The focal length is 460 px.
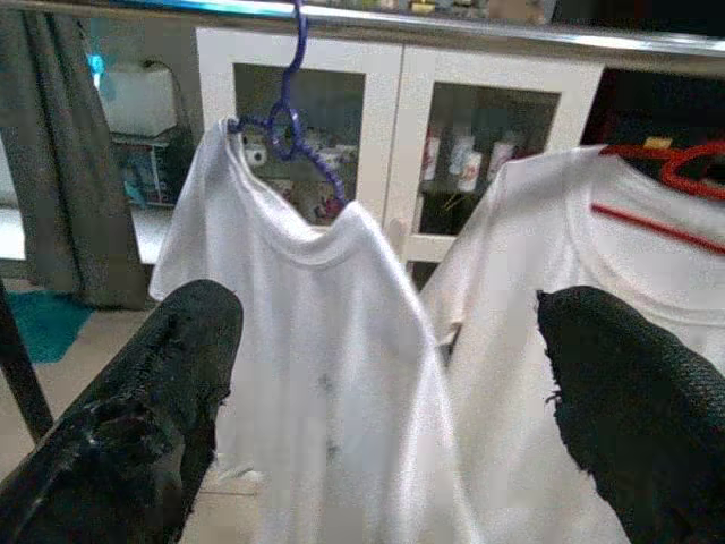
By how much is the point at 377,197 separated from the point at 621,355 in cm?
83.4

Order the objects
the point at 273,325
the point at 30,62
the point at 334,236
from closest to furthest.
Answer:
the point at 334,236 < the point at 273,325 < the point at 30,62

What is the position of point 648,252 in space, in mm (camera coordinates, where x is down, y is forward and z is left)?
(-13, 374, -237)

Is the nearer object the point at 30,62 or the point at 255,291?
the point at 255,291

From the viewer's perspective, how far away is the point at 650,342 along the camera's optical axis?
0.073m

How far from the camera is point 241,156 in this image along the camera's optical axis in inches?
15.21

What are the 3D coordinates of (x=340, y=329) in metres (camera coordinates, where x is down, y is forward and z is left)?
(0.044, 0.334, 0.014)

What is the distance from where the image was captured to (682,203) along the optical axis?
0.358m

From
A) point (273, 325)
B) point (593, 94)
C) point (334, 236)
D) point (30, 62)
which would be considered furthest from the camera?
point (30, 62)

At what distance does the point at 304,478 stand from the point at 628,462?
16.35 inches

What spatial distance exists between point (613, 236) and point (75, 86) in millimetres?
1096

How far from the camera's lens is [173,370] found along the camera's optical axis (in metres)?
0.071

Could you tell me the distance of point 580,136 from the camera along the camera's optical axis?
0.818 metres

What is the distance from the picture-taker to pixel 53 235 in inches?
43.95

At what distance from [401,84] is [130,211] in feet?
2.536

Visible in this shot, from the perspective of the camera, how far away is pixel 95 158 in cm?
106.1

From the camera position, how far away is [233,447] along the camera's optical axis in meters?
0.547

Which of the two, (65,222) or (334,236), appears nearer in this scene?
(334,236)

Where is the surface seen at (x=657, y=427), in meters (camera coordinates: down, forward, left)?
(0.025, 0.071, -0.046)

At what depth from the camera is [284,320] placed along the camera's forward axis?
1.264 ft

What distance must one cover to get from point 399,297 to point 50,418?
0.421m

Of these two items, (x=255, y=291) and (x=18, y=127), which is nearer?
(x=255, y=291)
